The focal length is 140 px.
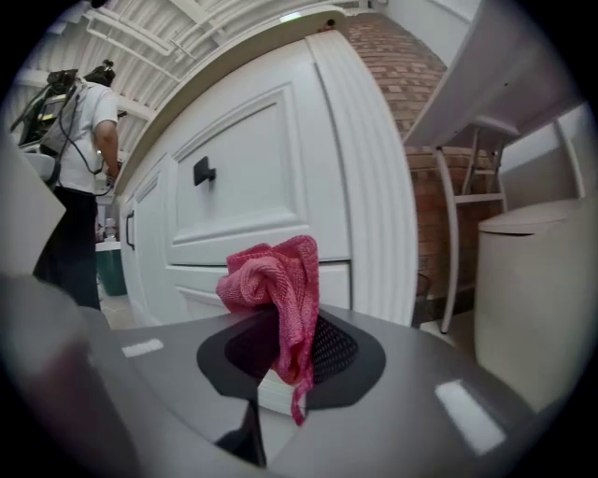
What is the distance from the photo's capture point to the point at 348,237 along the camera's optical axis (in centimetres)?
10.9

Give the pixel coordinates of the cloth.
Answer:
(276, 294)

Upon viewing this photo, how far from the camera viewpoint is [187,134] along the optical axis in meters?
0.170

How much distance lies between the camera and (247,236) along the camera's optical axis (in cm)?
13.8

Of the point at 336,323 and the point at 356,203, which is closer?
the point at 336,323

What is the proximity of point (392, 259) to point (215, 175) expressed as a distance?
8.22 inches

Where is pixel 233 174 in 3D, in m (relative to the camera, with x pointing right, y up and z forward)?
(-0.075, 0.071, 0.145)

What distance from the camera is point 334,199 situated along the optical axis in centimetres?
11.0

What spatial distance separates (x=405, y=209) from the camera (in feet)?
0.301

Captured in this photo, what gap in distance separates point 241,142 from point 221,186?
0.057 m

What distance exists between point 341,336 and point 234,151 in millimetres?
197

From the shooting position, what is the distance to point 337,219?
11.0cm

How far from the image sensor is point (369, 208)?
3.97 inches

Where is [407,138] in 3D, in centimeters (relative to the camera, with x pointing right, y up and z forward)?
(37.9, 34.0, 35.6)

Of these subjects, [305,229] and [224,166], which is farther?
[224,166]

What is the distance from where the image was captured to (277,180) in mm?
127

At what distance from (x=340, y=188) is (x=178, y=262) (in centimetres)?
25.5
